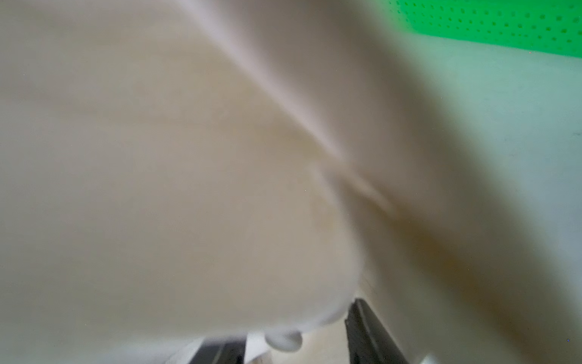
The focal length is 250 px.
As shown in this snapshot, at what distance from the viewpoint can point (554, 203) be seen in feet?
0.541

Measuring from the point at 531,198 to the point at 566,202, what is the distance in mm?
17

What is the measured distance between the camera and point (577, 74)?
170 mm

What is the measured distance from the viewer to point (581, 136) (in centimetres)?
16.4

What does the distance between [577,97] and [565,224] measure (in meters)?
0.082

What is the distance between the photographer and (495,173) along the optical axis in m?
0.187

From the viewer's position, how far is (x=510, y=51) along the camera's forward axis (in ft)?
0.636

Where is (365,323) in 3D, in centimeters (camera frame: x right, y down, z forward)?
(2.3, 4.1, 8.2)

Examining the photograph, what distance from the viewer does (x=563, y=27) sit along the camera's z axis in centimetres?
14.3

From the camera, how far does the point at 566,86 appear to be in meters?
0.172

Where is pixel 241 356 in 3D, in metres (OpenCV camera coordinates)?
(-0.017, 0.056, 0.092)

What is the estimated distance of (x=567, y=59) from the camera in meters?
0.174

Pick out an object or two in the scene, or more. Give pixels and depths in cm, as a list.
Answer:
- basket [517, 20]: 15.5 cm
